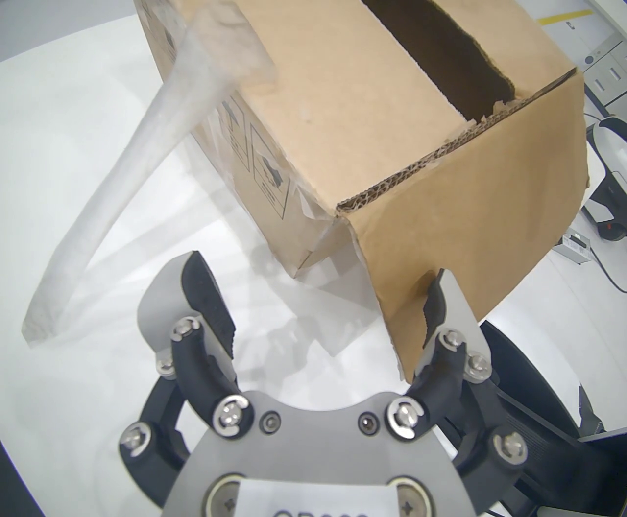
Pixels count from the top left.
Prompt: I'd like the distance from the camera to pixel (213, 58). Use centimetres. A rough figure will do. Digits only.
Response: 9

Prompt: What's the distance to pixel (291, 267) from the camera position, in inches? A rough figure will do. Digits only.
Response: 8

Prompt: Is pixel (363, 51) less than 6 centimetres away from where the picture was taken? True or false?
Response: False

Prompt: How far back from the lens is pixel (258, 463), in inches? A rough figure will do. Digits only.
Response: 2

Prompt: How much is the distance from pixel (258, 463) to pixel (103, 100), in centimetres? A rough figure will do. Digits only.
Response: 38

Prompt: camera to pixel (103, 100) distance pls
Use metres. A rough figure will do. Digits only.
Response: 0.24

